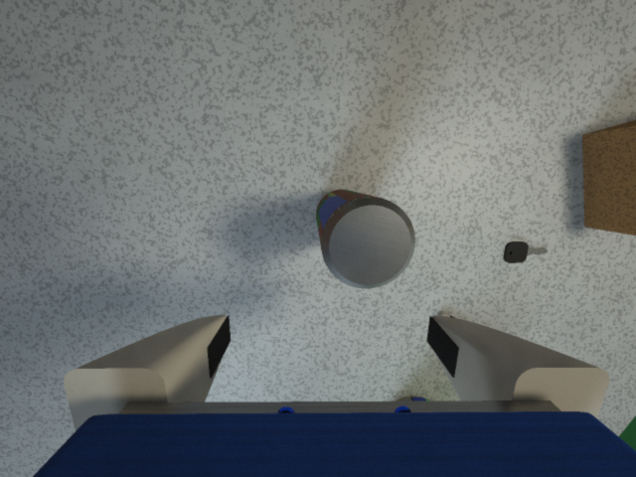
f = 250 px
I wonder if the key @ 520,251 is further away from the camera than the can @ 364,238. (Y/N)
Y

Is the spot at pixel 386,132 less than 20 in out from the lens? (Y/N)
Y

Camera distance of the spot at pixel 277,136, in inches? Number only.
9.7

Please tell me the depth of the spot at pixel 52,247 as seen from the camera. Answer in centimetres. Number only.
26.5

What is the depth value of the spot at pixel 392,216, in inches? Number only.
5.2

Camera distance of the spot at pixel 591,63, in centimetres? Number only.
24.2

